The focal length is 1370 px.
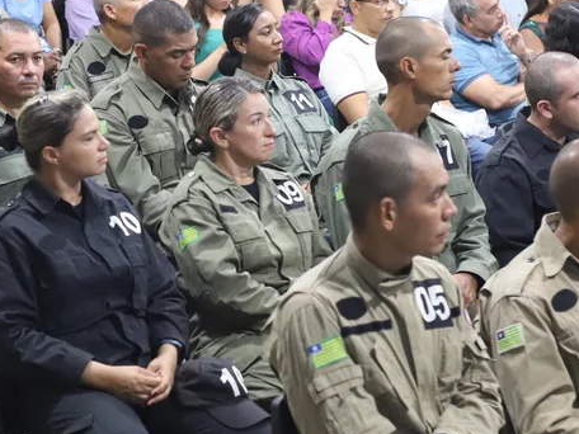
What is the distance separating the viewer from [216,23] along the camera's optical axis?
5603mm

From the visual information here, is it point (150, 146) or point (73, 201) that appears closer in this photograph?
point (73, 201)

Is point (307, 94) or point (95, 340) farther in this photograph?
point (307, 94)

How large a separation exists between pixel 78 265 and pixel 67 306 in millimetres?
93

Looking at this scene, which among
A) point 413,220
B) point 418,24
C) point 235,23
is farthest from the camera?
point 235,23

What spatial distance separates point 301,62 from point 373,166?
3.08 m

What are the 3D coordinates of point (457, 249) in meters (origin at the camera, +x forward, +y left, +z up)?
(3.80, -0.46, -0.09)

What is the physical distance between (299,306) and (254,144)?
40.9 inches

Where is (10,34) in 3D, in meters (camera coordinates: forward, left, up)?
(4.06, 0.83, 0.55)

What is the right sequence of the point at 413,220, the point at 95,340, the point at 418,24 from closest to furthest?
the point at 413,220 < the point at 95,340 < the point at 418,24

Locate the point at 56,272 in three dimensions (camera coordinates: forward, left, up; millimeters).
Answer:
(2987, 512, -121)

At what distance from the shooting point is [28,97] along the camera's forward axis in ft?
13.6

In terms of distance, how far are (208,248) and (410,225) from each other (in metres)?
0.90

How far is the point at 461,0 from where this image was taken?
5.42 meters

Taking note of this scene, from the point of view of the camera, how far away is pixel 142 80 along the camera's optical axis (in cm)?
428

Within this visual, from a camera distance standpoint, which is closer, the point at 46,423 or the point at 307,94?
the point at 46,423

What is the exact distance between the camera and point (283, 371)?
8.13 feet

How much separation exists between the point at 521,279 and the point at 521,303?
6 centimetres

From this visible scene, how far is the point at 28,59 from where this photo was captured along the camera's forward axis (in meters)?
4.12

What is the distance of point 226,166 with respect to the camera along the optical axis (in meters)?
3.49

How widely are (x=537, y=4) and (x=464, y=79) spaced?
59.1 inches

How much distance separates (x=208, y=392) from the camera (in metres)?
3.01

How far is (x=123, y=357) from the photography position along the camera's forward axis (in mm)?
3073
